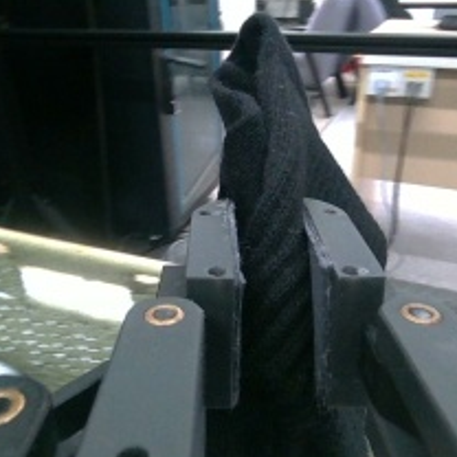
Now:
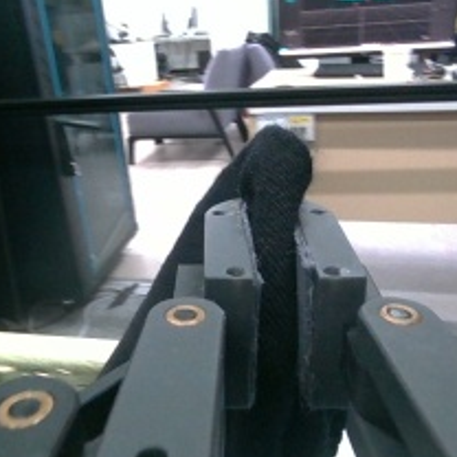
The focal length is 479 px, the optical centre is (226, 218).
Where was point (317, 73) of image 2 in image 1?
[441, 25]
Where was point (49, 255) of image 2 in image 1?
[142, 191]
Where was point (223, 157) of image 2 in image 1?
[317, 111]
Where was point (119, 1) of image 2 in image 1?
out of view
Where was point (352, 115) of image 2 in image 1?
out of view
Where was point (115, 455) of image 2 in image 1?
on the gripper
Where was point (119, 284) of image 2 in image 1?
hidden
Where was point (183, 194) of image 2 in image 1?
hidden
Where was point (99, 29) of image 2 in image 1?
out of view
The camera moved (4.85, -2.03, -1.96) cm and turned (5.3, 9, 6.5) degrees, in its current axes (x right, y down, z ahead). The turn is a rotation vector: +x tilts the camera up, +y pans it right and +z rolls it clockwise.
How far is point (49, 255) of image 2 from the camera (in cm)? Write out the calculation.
Same point in image 1: (142, 191)
Lens distortion: small
Corrected for the turn = (142, 191) rotated by (-5.3, -9, -6.5) degrees = (62, 250)
Disparity in x = 62 − 49 = 13 px
Pixels from centre = 62 − 226 = -164 px
Depth = (focal length × move right − pixels from centre × move ahead) ÷ disparity = (479 × 4.85 − (-164) × (-1.96)) ÷ 13 = (2323.15 − 321.44) ÷ 13 = 2001.71 ÷ 13 = 154.0 cm
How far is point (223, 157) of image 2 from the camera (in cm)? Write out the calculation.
Same point in image 1: (317, 111)
Lens distortion: small
Corrected for the turn = (317, 111) rotated by (-5.3, -9, -6.5) degrees = (230, 153)
Disparity in x = 230 − 223 = 7 px, too small to triangulate
Depth ≈ 330.9 cm
